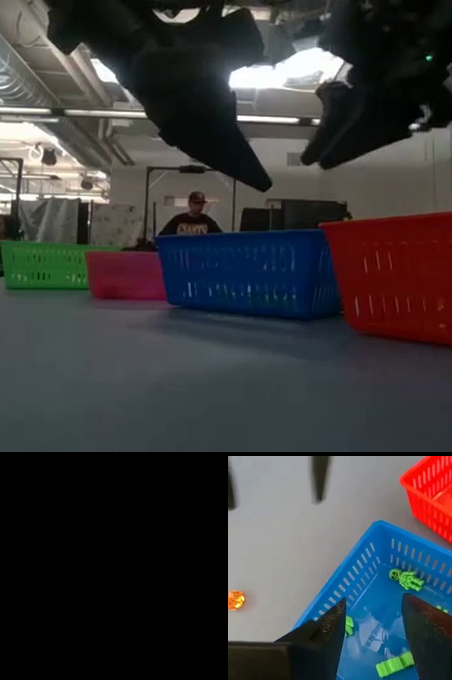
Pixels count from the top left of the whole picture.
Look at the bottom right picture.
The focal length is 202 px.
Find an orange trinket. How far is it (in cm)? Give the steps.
Location: (233, 599)
Edge pixels: (234, 590), (234, 610)
Size in pixels = 610 − 590 = 20 px
Actual size ≈ 2.3 cm
Distance = focal length × actual size ÷ size in pixels = 202 × 2.3 ÷ 20 = 23.2 cm
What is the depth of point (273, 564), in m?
0.26
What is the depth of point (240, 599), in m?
0.24
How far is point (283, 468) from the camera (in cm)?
34.0
